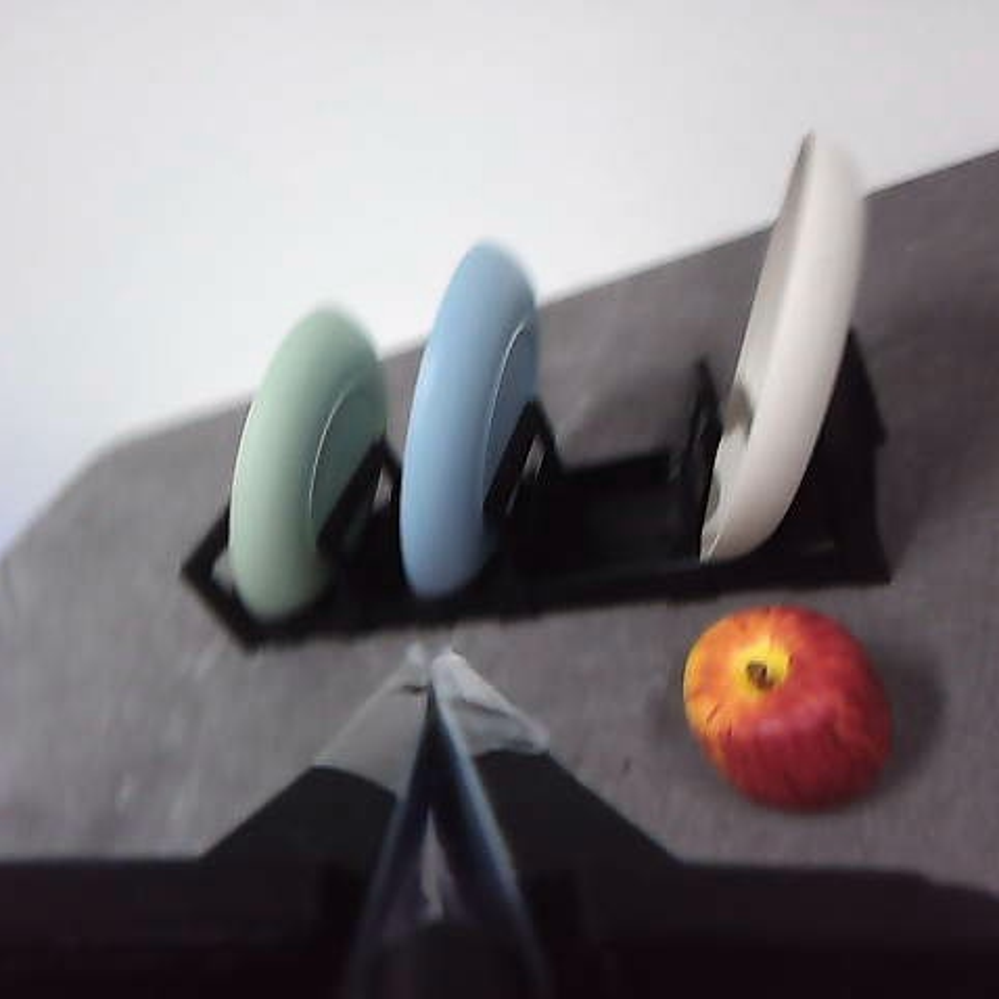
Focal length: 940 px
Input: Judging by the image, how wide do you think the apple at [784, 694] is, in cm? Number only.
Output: 6.4
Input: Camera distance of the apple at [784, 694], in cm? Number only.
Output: 32.9
